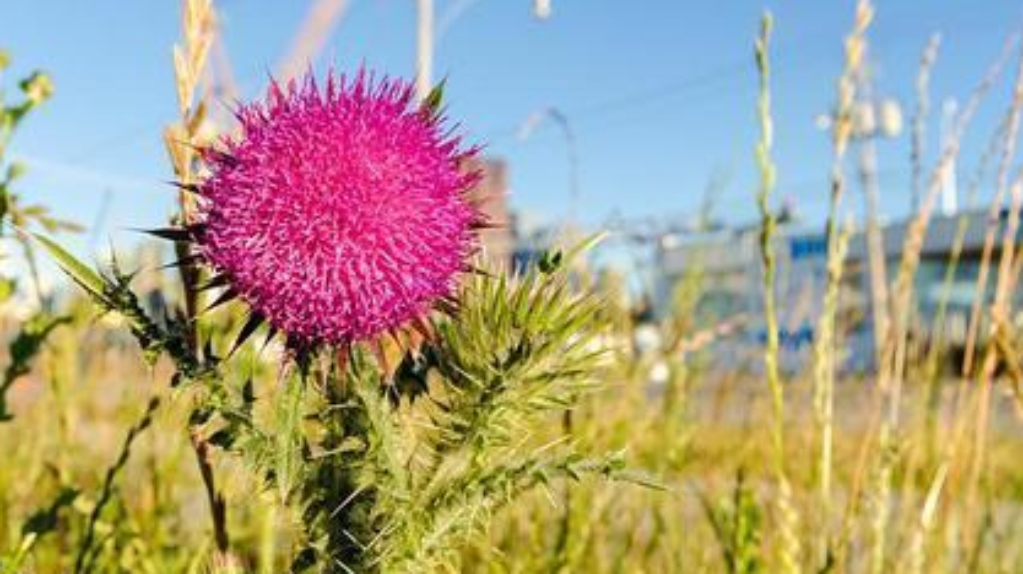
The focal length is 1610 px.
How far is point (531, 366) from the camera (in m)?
0.302
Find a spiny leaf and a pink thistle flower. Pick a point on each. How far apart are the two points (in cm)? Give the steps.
Spiny leaf: pixel (72, 266), depth: about 29.9 cm
Pink thistle flower: pixel (337, 209), depth: about 29.8 cm
Difference in the image plane: about 5.1 cm
Depth difference = 29.9 - 29.8 = 0.1 cm
Straight-line distance = sqrt(difference in the image plane^2 + depth difference^2) = sqrt(5.1^2 + 0.1^2) = 5.1 cm
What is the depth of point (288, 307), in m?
0.293
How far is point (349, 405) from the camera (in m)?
0.291
